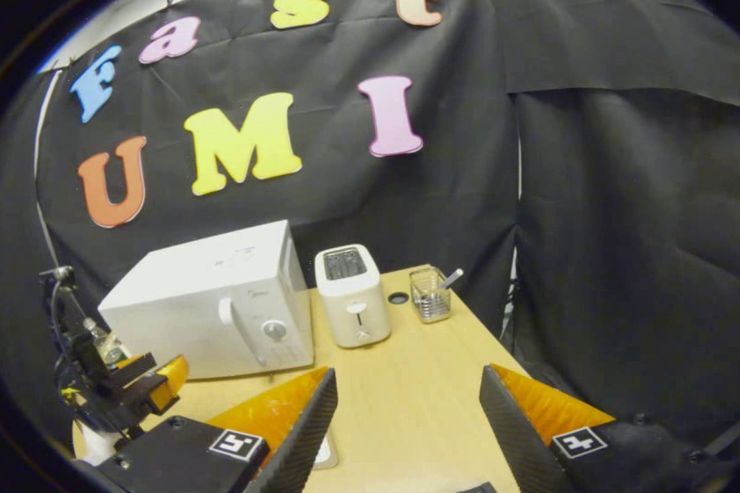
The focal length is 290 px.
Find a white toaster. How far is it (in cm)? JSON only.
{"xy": [347, 274], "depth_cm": 57.5}
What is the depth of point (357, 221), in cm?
89.1
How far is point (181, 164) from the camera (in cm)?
65.2
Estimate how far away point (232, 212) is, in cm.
79.1
